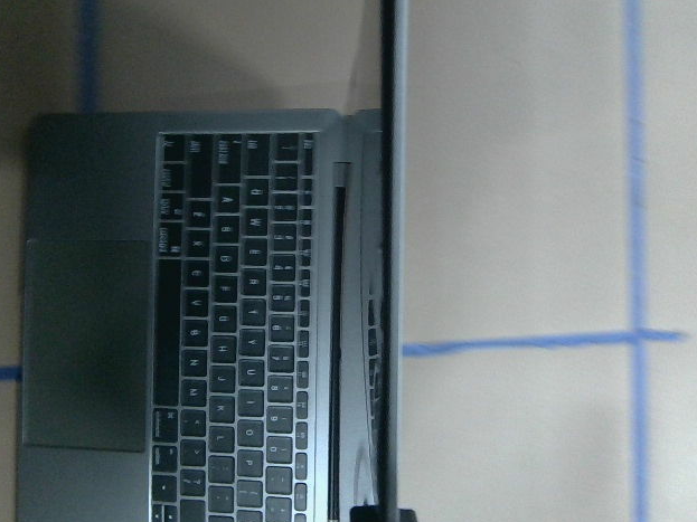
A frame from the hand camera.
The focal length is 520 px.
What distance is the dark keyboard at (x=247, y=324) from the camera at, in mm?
333
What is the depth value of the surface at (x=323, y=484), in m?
0.328
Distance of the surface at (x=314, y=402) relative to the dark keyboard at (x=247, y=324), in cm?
6.5
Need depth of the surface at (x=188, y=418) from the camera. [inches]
13.2
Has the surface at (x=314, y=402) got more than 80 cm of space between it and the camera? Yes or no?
no
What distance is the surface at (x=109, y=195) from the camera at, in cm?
34.3
